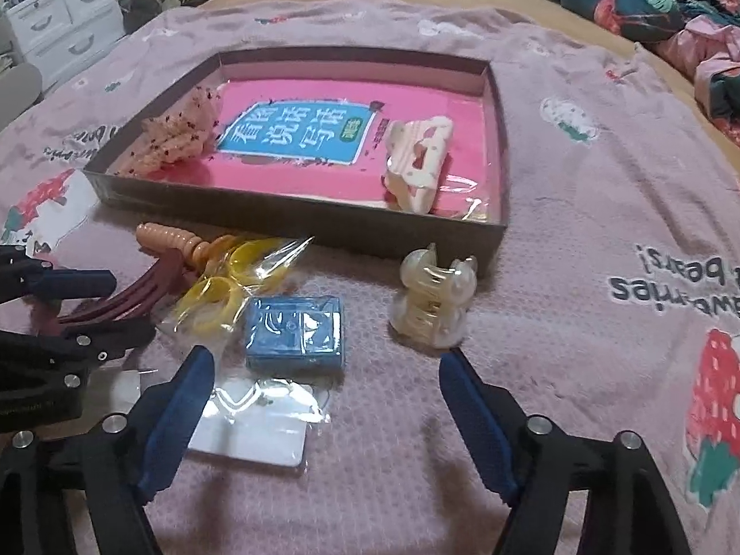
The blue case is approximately 1.7 inches in width.
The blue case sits 5.8 inches from the camera.
